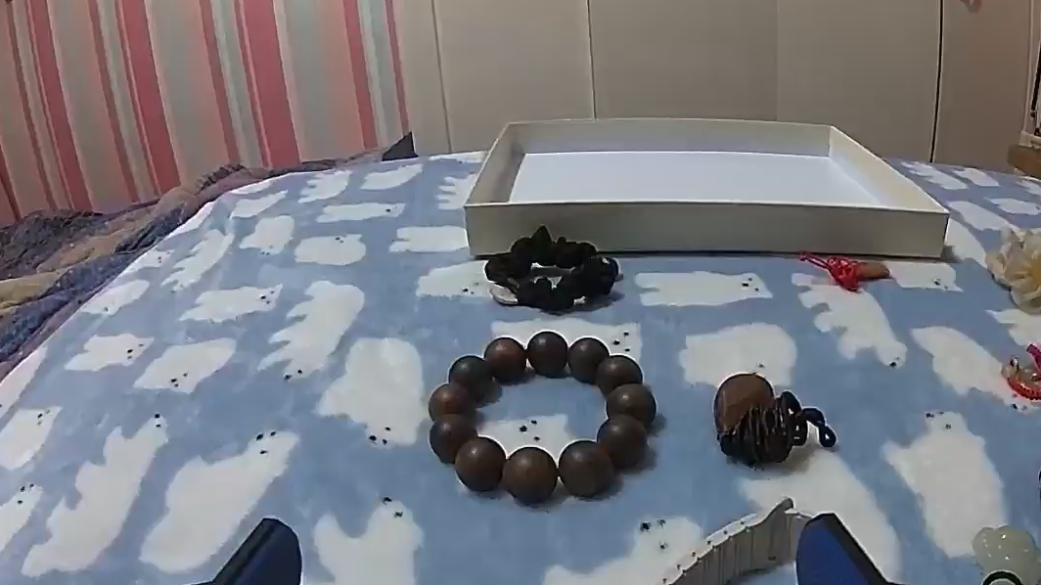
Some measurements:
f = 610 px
**4.4 centimeters wide hole, the black scrunchie seen at [585, 271] pass or not
Answer yes or no.**
No.

**Could you work out the distance between the white tray seen at [612, 183] and the black scrunchie seen at [585, 271]? Tell me briefly.**
About 19.3 centimeters apart.

**Does the white tray seen at [612, 183] or the black scrunchie seen at [585, 271] sit farther from the camera? Tell me briefly.**
The white tray is more distant.

